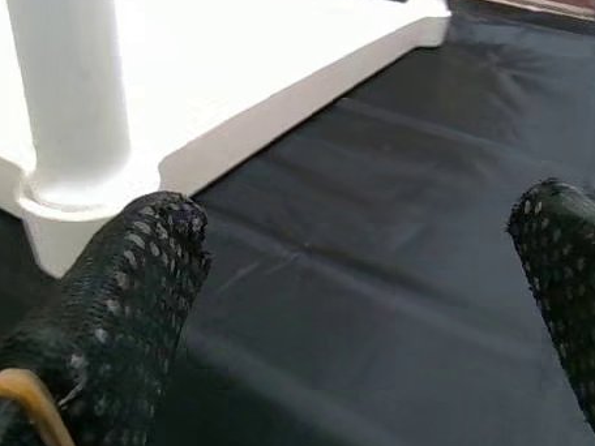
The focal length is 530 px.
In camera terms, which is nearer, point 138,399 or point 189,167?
point 138,399

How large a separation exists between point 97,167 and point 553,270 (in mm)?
164

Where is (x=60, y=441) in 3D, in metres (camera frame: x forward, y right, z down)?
(0.059, -0.026, 0.024)

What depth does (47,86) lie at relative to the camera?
0.574 ft

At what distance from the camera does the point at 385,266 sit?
0.796ft

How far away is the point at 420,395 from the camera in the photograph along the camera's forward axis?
186 millimetres

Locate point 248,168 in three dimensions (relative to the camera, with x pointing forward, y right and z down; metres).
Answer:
(0.302, -0.028, -0.032)

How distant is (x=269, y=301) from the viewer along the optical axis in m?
0.217

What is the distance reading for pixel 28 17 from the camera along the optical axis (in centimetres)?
16.2

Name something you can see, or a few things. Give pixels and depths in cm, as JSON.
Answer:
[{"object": "leg", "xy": [63, 44], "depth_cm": 16.7}]

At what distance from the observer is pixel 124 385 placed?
0.066 m

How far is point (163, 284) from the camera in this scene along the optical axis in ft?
0.263

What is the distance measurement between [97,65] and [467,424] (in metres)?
0.173

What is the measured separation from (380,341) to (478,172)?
0.553 feet

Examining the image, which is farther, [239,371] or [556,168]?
[556,168]

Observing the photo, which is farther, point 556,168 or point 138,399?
point 556,168

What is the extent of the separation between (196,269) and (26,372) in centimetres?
4.0

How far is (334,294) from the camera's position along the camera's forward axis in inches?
8.82
